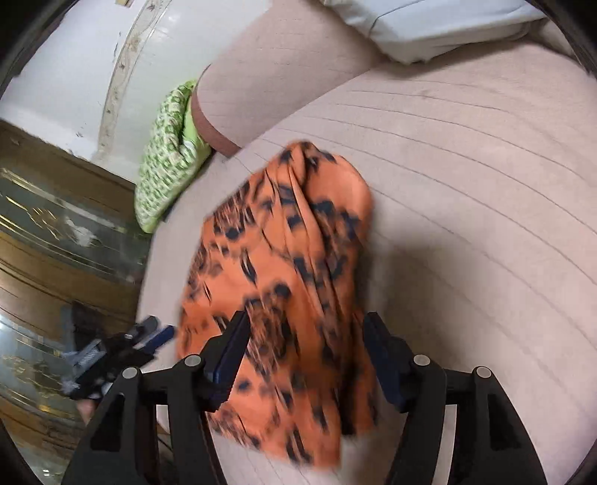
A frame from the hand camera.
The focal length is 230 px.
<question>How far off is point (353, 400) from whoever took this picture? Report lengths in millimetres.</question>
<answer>127mm.</answer>
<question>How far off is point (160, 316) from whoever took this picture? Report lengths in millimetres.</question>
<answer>496mm.</answer>
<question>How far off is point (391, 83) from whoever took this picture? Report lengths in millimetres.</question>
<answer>230mm.</answer>
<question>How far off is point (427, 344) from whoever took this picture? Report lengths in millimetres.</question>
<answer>123mm.</answer>
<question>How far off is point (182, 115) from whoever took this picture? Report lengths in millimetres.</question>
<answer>550mm.</answer>
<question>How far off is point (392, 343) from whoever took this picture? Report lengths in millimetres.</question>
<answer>84mm.</answer>
